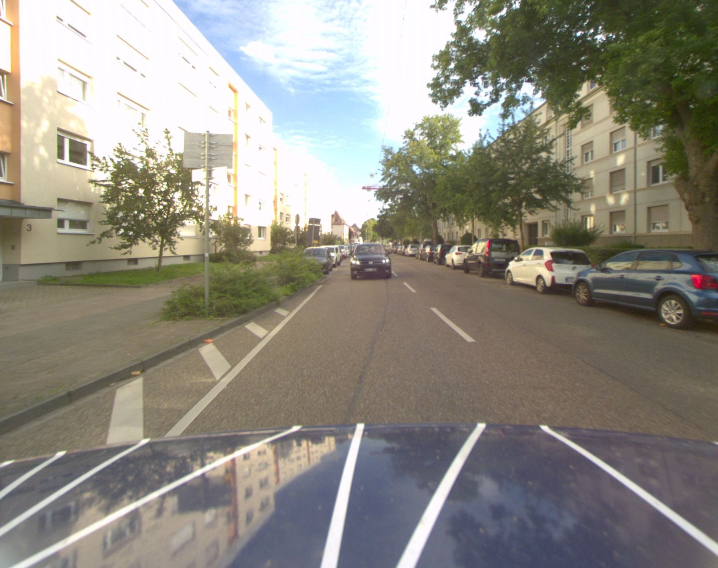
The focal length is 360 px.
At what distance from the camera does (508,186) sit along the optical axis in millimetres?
21135

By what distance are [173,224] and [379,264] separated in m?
9.45

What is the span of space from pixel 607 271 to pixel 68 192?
18624 millimetres

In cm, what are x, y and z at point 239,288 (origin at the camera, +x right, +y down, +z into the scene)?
(-306, 9, 926)

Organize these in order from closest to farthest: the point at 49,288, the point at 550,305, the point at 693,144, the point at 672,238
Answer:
the point at 550,305 < the point at 693,144 < the point at 49,288 < the point at 672,238

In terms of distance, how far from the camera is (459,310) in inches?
340

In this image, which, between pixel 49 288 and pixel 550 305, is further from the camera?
pixel 49 288

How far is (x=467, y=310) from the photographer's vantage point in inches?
343

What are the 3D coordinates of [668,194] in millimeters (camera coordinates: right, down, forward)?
(18945, -5494, 21281)

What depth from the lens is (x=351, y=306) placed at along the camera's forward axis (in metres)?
9.98

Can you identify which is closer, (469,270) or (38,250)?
(38,250)

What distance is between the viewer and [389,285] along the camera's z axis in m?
14.1

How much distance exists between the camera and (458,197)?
30355 millimetres

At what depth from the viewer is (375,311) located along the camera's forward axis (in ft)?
29.1

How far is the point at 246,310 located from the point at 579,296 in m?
8.06

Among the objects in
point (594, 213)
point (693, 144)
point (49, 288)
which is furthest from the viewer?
point (594, 213)

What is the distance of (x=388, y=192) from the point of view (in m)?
48.4

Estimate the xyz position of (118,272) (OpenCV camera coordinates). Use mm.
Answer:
(-11242, -566, 16854)

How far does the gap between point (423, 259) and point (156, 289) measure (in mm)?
23531

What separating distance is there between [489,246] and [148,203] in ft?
46.5

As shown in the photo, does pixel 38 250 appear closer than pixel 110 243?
Yes

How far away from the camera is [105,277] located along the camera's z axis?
14.7m

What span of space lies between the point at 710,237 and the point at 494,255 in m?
6.96
